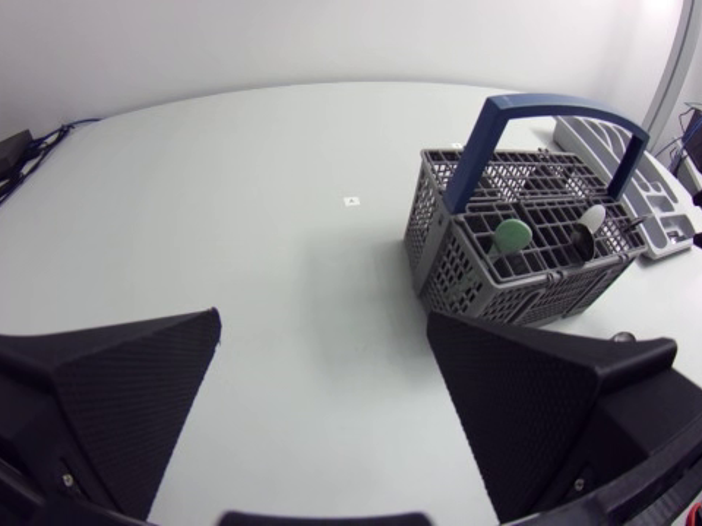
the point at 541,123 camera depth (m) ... 0.614
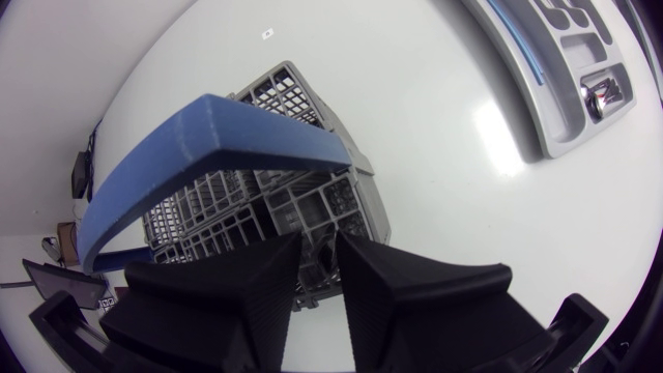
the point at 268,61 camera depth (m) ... 0.291
